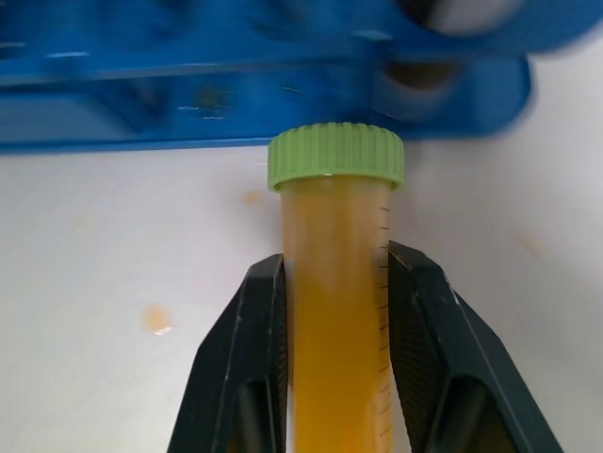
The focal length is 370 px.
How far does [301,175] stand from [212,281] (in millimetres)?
61

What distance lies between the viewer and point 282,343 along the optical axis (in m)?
0.077

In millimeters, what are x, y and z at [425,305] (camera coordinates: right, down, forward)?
(24, 14, 68)

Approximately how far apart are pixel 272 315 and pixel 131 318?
0.082m

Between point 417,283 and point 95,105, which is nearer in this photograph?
point 417,283

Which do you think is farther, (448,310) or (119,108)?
(119,108)

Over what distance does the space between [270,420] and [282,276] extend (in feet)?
0.101

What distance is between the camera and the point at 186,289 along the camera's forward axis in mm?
129

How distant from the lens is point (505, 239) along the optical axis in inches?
4.60

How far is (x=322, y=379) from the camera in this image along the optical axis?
84 mm

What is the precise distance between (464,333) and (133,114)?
0.357 feet

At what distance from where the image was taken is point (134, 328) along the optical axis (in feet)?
0.421

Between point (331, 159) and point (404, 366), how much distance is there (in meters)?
0.047

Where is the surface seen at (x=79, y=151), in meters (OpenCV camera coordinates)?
(-0.082, -0.029, 0.139)

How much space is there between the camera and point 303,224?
8.7cm

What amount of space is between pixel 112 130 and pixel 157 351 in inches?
2.98

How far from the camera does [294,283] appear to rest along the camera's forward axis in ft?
0.287

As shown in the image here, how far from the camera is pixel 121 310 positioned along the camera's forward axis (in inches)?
5.11

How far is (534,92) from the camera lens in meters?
0.124

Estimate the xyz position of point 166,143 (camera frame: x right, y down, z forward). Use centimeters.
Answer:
(-4.5, -2.9, 12.9)
